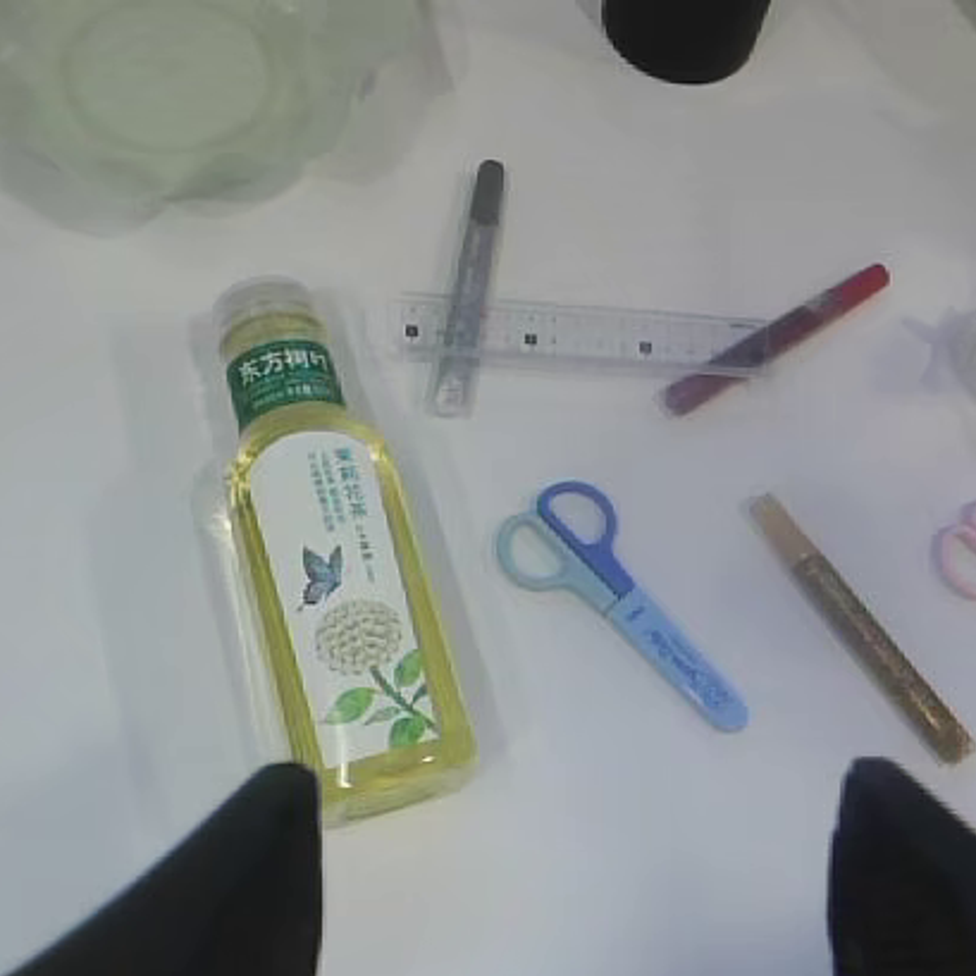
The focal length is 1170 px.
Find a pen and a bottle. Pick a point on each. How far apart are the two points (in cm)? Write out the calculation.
Pen: pixel (867, 638), depth ≈ 46.8 cm
Bottle: pixel (373, 709), depth ≈ 37.7 cm
Difference across the image ≈ 18.3 cm
Depth difference = 46.8 - 37.7 = 9.1 cm
Total distance = sqrt(difference across the image^2 + depth difference^2) = sqrt(18.3^2 + 9.1^2) = 20.4 cm
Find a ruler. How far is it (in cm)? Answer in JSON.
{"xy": [542, 335], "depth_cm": 50.9}
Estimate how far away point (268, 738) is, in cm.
42.9
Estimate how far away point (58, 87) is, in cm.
51.6
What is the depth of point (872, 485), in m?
0.508
